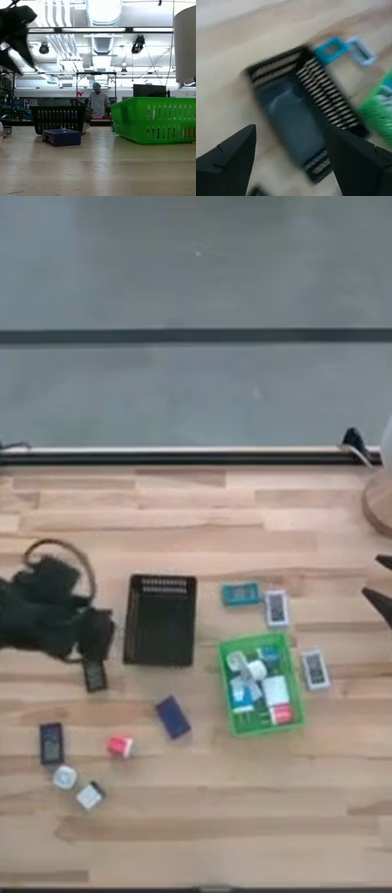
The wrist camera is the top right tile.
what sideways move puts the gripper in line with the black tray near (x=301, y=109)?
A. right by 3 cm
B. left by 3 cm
A
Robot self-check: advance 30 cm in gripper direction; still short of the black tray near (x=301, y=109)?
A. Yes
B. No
B
